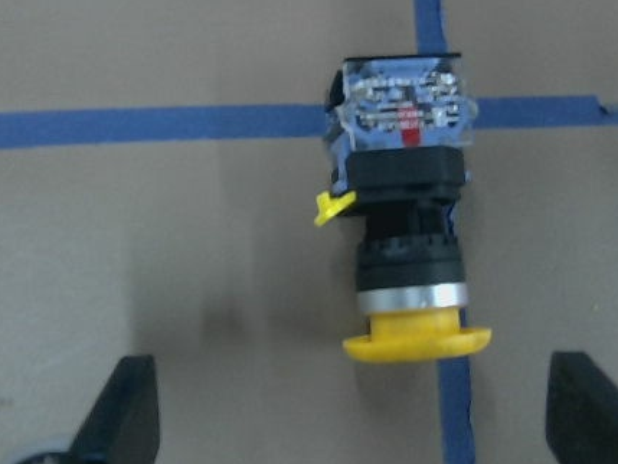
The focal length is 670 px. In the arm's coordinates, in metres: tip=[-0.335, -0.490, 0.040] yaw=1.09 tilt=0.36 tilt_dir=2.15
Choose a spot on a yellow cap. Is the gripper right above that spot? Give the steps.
Yellow cap: at (408, 335)
Spot straight below the gripper: (324, 361)
Offset right in the picture ≈ 0.016 m
Offset up in the picture ≈ 0.010 m
Picture right, in the arm's axes = (cos(yaw), sin(yaw)) = (cos(1.09), sin(1.09)) = (0.462, 0.887)
Picture up, in the arm's axes = (-sin(yaw), cos(yaw)) = (-0.887, 0.462)
Move = offset right · picture right + offset up · picture up = 0.016 · (0.462, 0.887) + 0.010 · (-0.887, 0.462) = (-0.001, 0.019) m
Target = tip + move = (-0.335, -0.490) + (-0.001, 0.019) = (-0.336, -0.471) m
Distance to move = √((-0.001)² + 0.019²) = 0.019 m
Lined up (within 0.02 m)? 0.019 < 0.02, so yes
